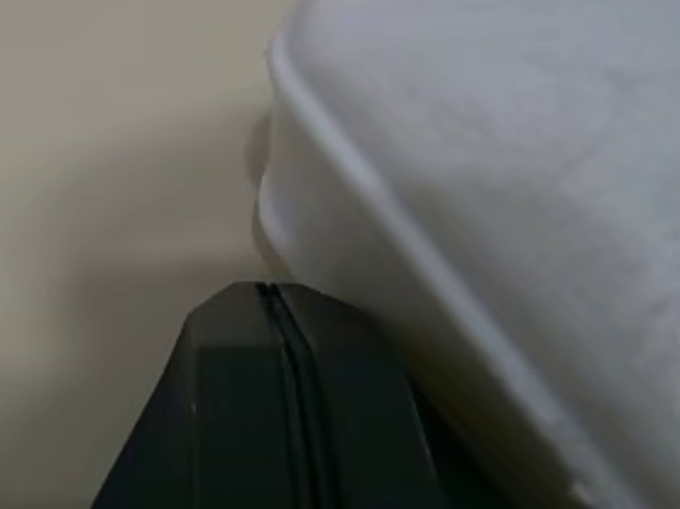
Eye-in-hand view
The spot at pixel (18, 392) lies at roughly 4.3 in from the camera.
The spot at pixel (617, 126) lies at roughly 3.2 in from the camera.
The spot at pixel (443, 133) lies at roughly 3.1 in from the camera.
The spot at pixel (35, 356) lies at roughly 4.4 in from the camera.
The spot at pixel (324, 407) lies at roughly 2.6 in from the camera.
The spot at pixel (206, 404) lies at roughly 2.6 in from the camera.
